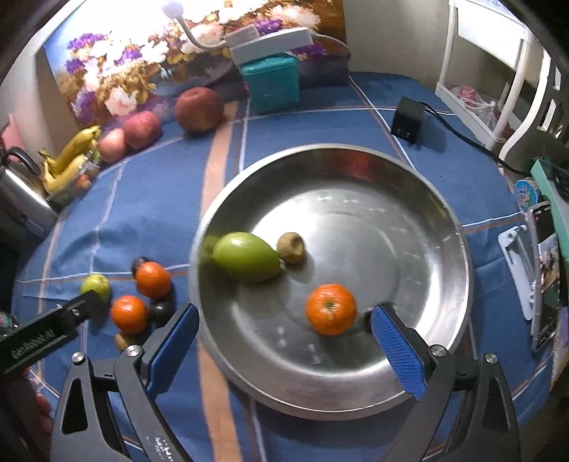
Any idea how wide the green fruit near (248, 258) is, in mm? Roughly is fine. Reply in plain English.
The green fruit near (248, 258) is roughly 49 mm across.

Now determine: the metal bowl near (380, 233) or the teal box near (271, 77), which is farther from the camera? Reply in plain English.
Between the metal bowl near (380, 233) and the teal box near (271, 77), the more distant from the lens is the teal box.

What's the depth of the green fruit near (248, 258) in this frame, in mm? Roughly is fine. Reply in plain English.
The picture puts the green fruit near (248, 258) at a depth of 163 mm.

